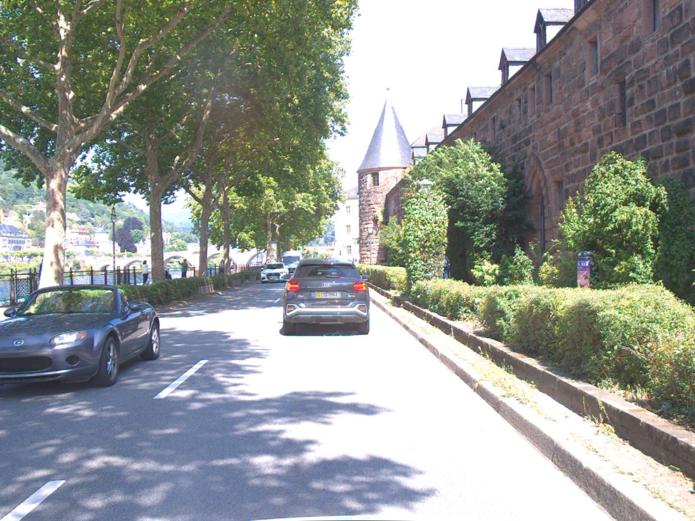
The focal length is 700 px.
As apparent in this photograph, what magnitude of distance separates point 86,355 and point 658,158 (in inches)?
604

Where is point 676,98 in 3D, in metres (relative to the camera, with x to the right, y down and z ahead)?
(8.18, -3.84, 17.33)

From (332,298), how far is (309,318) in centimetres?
59

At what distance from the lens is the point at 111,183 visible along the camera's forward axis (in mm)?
44520

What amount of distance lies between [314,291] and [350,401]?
19.0 ft

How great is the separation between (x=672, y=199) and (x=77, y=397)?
12.8m

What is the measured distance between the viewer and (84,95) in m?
25.3

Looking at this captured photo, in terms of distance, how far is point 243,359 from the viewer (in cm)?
1061

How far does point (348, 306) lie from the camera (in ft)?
44.4

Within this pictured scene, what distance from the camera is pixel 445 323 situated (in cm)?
1371

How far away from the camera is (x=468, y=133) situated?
40.2m

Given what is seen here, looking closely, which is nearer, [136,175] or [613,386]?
[613,386]

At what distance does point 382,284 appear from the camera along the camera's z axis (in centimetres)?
3172

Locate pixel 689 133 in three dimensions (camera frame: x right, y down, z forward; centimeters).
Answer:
(823, -292, 1680)

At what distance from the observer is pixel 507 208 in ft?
94.5

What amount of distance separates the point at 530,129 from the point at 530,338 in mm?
21746

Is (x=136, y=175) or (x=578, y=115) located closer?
(x=578, y=115)

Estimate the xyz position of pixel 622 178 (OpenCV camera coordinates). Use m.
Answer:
(6.35, -1.81, 16.12)

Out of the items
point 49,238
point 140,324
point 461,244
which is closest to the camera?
point 140,324

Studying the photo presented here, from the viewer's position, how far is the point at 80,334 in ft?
29.1

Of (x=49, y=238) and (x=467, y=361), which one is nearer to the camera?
(x=467, y=361)

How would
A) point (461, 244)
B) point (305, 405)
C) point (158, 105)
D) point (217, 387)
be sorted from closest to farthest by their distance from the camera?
point (305, 405) → point (217, 387) → point (158, 105) → point (461, 244)

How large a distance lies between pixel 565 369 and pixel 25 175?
103ft
